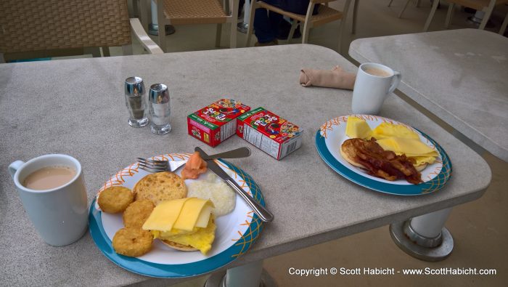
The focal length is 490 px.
Q: From the image, estimate how long the white coffee mug @ (x=54, y=202) really is.
A: 116 mm
B: 54 mm
C: 79 mm
D: 37 mm
A: A
Q: Straight-line distance, the white plate with orange design @ (x=174, y=259) to the metal fork @ (x=176, y=165)?
A: 179 mm
B: 309 mm
A: A
Q: width of the white coffee mug @ (x=54, y=202)?
A: 159 mm
B: 79 mm
C: 317 mm
A: B
